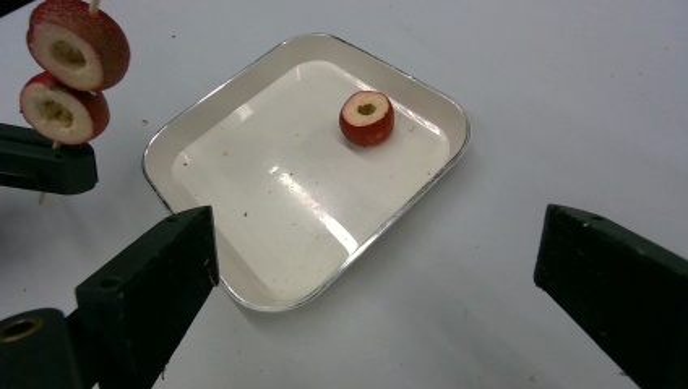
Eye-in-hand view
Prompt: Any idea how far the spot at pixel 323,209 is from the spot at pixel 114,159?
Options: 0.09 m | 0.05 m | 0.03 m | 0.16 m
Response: 0.16 m

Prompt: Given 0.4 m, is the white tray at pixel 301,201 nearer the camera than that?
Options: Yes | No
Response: Yes

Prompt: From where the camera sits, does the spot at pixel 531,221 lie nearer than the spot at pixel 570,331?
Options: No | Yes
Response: No

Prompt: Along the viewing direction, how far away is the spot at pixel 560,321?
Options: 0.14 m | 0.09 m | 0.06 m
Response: 0.14 m

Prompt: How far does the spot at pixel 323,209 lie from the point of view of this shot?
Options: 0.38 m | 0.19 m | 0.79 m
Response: 0.19 m

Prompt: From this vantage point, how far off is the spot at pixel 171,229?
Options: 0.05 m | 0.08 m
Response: 0.08 m

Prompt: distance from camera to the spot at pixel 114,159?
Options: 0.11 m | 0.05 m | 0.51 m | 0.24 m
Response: 0.24 m

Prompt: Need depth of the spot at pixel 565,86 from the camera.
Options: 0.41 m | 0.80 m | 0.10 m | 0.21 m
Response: 0.21 m

